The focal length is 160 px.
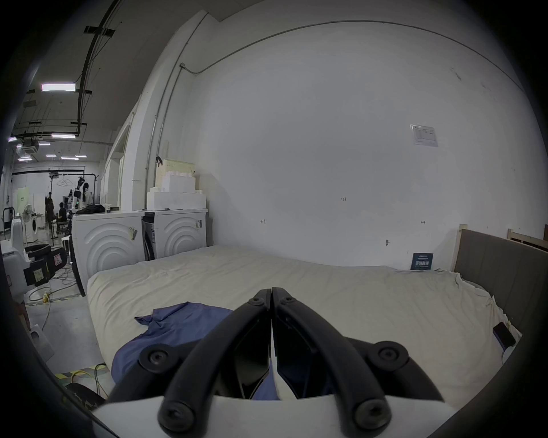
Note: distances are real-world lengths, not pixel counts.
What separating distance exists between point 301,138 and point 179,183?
3.624 feet

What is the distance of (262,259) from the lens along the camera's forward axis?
3.804 feet

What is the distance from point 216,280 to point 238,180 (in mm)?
985

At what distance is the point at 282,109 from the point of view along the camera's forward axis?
1218 millimetres

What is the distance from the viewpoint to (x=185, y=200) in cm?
133.6

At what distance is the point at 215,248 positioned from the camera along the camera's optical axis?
1.360 meters

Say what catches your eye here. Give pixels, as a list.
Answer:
- headboard (501, 267)

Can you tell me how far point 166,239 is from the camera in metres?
1.122

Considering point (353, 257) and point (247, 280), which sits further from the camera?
point (353, 257)

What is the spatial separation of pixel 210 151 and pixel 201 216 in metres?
0.745

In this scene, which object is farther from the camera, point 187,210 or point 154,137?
point 154,137

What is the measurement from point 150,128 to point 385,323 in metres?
2.738

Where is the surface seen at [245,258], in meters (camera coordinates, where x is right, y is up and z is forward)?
(-0.212, -0.283, 1.143)

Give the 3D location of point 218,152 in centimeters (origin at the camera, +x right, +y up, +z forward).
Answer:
(-60.0, 71.5, 158.0)

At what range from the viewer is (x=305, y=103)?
44.27 inches

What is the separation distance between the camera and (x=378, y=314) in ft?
1.518

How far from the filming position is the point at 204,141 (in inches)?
66.20

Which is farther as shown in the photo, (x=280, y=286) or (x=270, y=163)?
(x=270, y=163)
